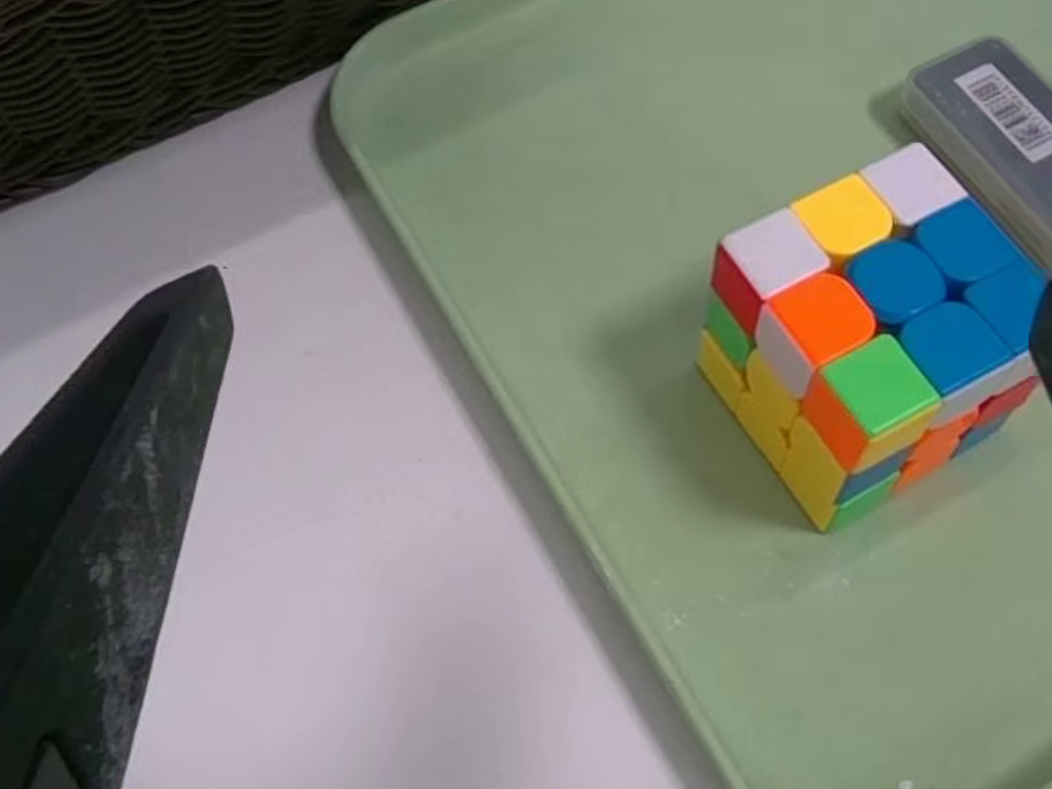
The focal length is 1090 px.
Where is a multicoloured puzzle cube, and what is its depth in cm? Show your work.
Position in the image: (876, 287)
Opposite edges: (740, 422), (1000, 231)
Apparent size = √((1000 − 740)² + (422 − 231)²) = 323 px
Actual size ≈ 7.3 cm
Distance from the camera = focal length × actual size / apparent size = 1090 × 7.3 / 323 = 24.6 cm
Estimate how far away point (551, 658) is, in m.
0.25
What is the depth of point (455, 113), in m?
0.33
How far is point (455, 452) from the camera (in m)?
0.27
